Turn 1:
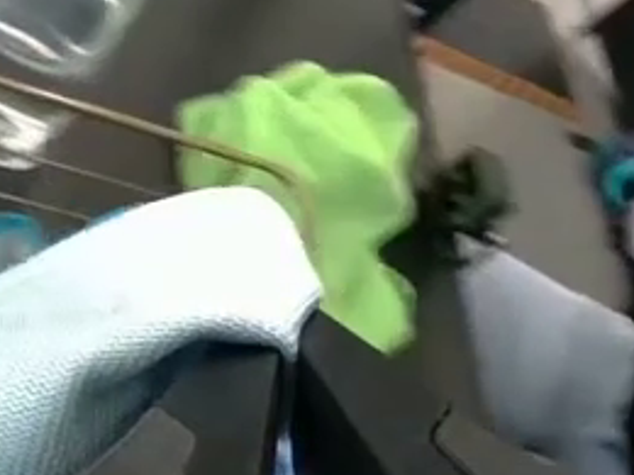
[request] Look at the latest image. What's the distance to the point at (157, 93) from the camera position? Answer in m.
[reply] Estimated at 0.476 m.
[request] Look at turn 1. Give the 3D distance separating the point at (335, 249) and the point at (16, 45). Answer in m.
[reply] ~0.216 m
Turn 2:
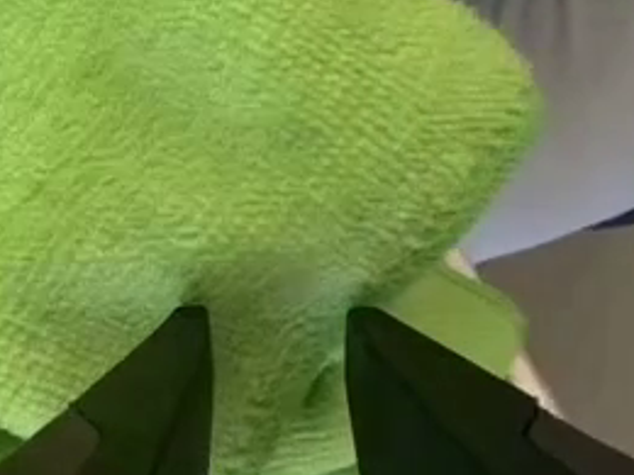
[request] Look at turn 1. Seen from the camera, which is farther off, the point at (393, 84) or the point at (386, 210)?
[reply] The point at (393, 84).
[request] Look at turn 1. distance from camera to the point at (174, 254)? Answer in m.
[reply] It's roughly 0.101 m from the lens.
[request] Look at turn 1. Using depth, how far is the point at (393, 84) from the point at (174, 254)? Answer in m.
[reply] That's roughly 0.538 m.
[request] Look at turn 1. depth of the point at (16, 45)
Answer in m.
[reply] 0.320 m from the camera.
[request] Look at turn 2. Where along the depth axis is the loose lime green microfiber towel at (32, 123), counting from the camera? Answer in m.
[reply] That's 0.104 m.
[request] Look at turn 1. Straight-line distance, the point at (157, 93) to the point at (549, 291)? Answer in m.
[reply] roughly 0.601 m
